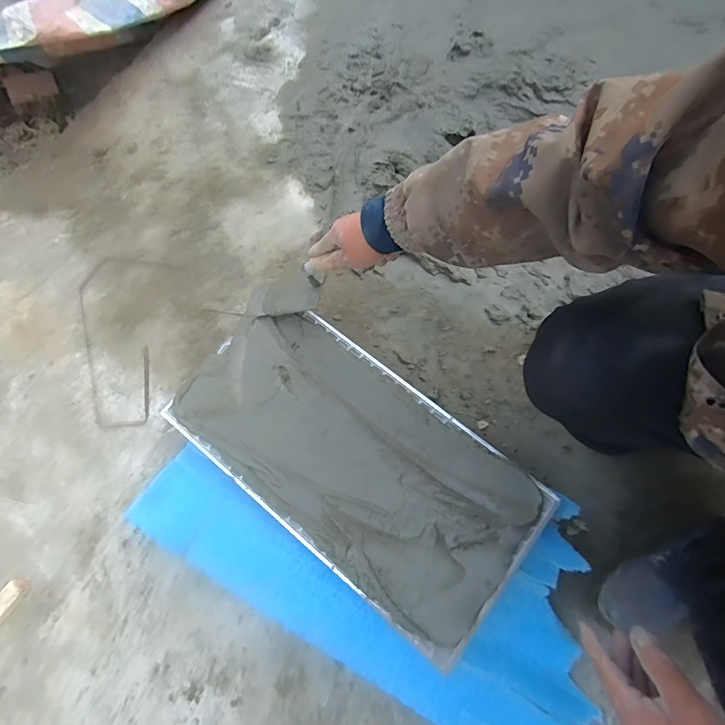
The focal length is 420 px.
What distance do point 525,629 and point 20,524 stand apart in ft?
2.93

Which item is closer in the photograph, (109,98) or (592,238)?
(592,238)

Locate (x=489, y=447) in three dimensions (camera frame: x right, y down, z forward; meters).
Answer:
(0.202, 0.135, 0.666)

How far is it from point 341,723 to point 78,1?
1.48 meters

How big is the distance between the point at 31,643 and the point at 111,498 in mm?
252

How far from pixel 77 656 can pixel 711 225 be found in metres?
0.99

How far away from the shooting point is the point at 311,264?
62.3cm

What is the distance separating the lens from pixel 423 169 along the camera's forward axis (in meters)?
0.42

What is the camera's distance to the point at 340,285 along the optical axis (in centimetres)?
85.1

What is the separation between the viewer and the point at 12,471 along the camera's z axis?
0.80m

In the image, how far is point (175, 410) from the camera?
0.70 metres

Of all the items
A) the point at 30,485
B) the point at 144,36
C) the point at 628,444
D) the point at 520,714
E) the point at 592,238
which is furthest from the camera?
the point at 144,36

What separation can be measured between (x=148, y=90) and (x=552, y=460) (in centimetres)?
127.0

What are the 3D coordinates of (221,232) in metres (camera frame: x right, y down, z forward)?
(-0.304, -0.280, 0.903)

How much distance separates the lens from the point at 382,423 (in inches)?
26.76

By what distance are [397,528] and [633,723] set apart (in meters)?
0.34

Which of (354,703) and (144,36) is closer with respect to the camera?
(354,703)

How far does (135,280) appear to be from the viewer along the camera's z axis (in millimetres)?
882

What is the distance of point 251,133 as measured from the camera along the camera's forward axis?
3.227ft

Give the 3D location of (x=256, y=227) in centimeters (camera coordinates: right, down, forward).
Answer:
(-22.9, -29.1, 90.4)

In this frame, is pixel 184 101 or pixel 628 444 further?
pixel 184 101

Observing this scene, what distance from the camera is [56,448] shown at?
80.7 cm

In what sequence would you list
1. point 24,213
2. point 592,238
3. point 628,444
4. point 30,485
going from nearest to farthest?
point 592,238 < point 628,444 < point 30,485 < point 24,213
